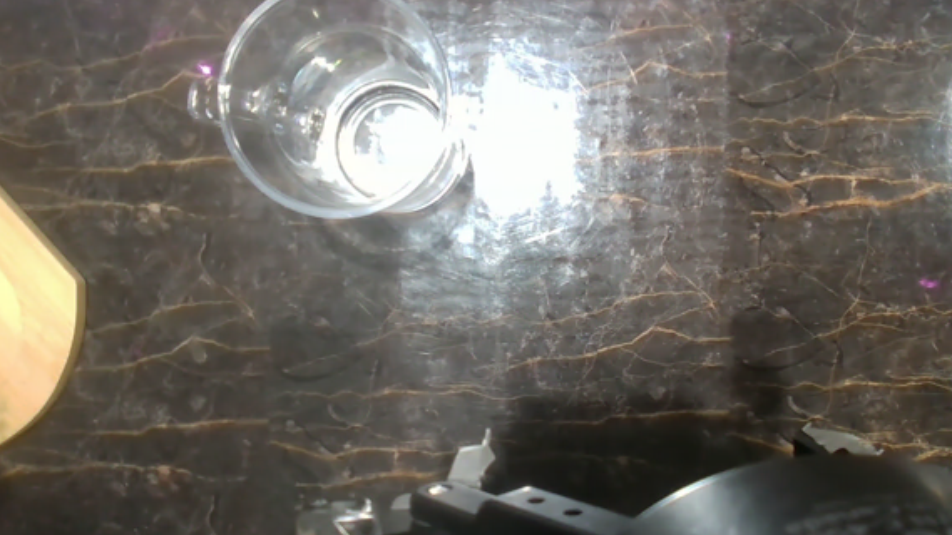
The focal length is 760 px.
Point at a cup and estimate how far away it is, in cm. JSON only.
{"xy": [325, 97], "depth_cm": 42.1}
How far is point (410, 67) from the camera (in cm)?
41.8
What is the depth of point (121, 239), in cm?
42.4
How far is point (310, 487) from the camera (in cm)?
42.7
